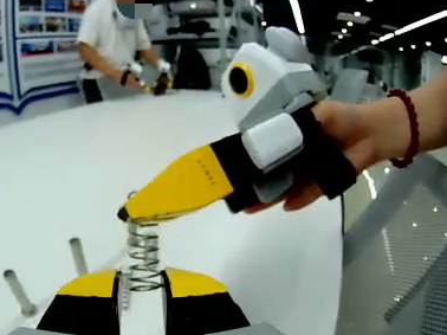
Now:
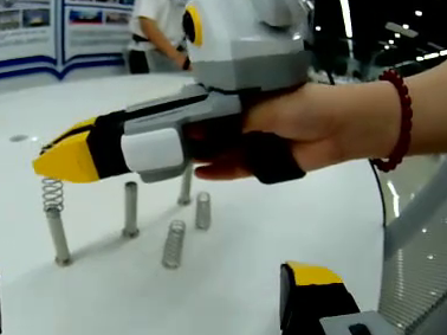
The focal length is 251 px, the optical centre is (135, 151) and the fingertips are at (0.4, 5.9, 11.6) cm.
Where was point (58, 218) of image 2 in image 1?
[15, 279]
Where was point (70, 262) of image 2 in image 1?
[34, 312]
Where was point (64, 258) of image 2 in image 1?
[29, 309]
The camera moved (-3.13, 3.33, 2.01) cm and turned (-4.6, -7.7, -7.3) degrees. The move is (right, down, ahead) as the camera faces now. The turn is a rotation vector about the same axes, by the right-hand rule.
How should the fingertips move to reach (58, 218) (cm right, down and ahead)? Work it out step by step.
Same point in image 1: (15, 279)
Lens distortion: too large to triangulate
Depth ≈ 18.0 cm
Right of the camera ≈ -5.8 cm
Down from the camera ≈ 5.1 cm
From the fingertips = (right, down, depth) - fingertips = (-5.8, 5.1, 18.0) - (0.4, 5.9, 11.6) = (-6.2, -0.8, 6.4) cm
Between the fingers? no
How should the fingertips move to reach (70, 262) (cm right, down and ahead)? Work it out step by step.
Same point in image 1: (34, 312)
Lens distortion: too large to triangulate
Depth ≈ 20.4 cm
Right of the camera ≈ -5.8 cm
Down from the camera ≈ 9.9 cm
From the fingertips = (right, down, depth) - fingertips = (-5.8, 9.9, 20.4) - (0.4, 5.9, 11.6) = (-6.2, 4.0, 8.8) cm
Between the fingers? no
